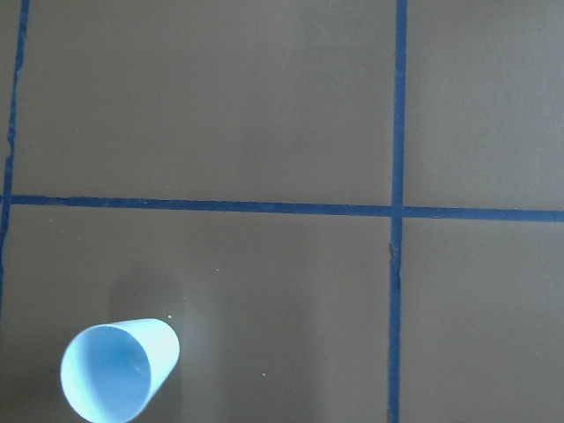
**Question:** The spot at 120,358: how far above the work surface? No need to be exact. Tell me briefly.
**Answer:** Its height is 17 mm.

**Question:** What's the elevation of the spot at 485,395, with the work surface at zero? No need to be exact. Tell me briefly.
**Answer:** Its height is 0 mm.

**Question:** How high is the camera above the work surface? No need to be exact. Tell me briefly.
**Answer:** The camera is at 388 mm.

